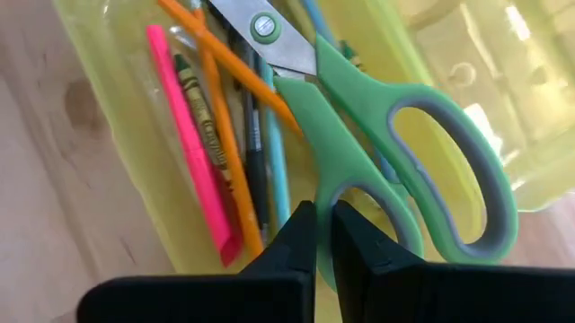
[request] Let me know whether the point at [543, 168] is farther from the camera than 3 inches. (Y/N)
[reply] Y.
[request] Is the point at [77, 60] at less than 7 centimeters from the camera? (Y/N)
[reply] N.
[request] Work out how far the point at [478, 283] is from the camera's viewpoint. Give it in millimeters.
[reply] Roughly 34 millimeters.
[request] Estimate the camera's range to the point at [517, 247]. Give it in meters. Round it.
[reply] Roughly 0.17 meters.
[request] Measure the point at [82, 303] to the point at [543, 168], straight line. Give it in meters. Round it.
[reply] Roughly 0.23 meters.
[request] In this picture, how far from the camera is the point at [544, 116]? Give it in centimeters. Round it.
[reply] Roughly 18 centimeters.
